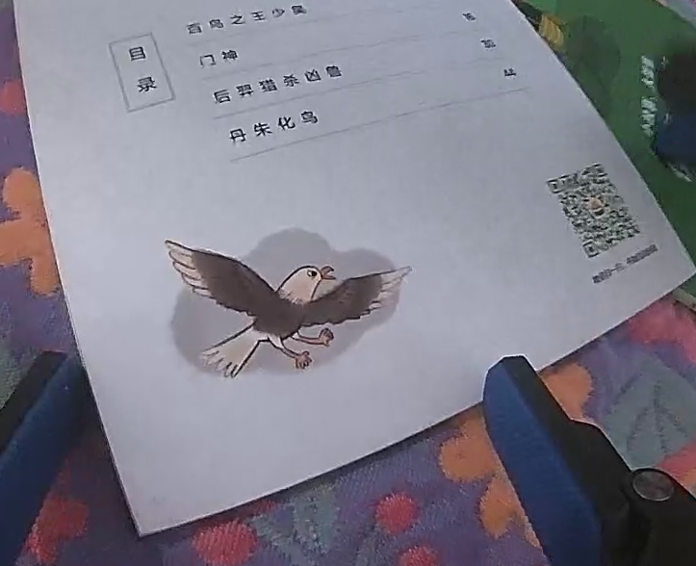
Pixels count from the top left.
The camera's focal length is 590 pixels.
the white book near x=316, y=157 camera distance (mm): 144
the spot at x=359, y=369 camera range (mm): 127
